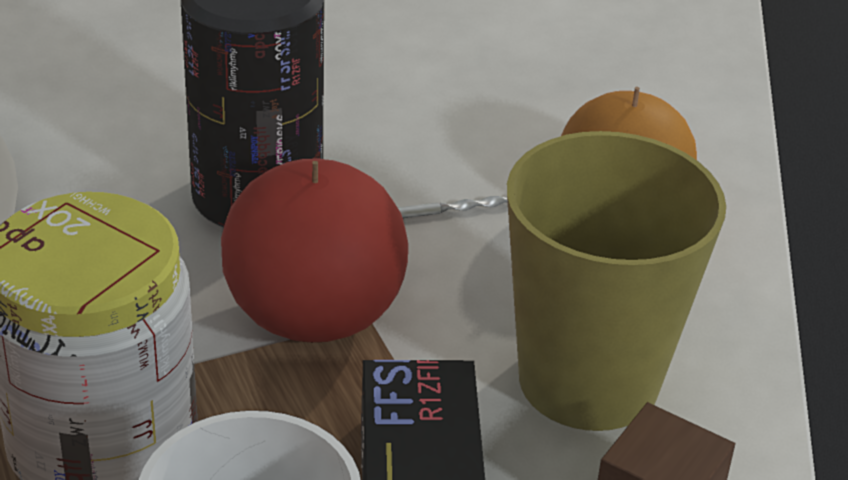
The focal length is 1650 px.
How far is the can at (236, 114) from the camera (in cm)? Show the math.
True span: about 6.4 cm
Endpoints: (187, 114), (323, 114)
Apparent span = 323 - 187 = 136 px
Depth = focal length * true span / apparent span = 1650 * 6.4 / 136 = 77.6 cm
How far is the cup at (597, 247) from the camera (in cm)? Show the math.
True span: about 12.7 cm
Endpoints: (537, 409), (639, 136)
Apparent span = sqrt((639 - 537)^2 + (409 - 136)^2) = 291 px
Depth = focal length * true span / apparent span = 1650 * 12.7 / 291 = 72.0 cm
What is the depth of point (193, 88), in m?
0.769
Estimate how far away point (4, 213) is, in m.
0.785
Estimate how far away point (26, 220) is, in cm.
63.8
